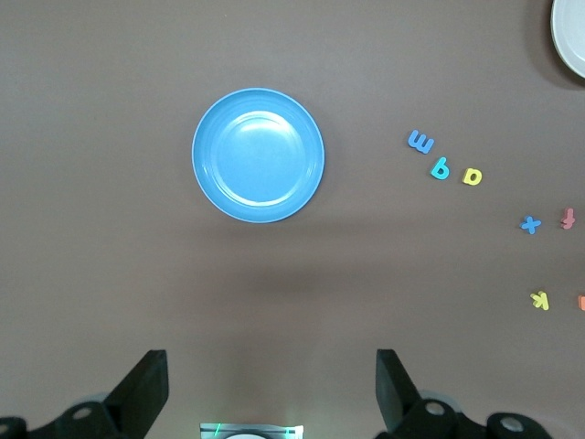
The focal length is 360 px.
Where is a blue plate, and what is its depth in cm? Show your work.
Location: (259, 151)
Edges: (258, 88), (258, 222)
Size in pixels = 222 - 88 = 134 px
Actual size: about 19.8 cm
Depth = focal length * actual size / size in pixels = 360 * 19.8 / 134 = 53.2 cm
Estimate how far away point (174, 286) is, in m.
0.60
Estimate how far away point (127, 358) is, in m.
0.64
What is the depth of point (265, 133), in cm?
53.7
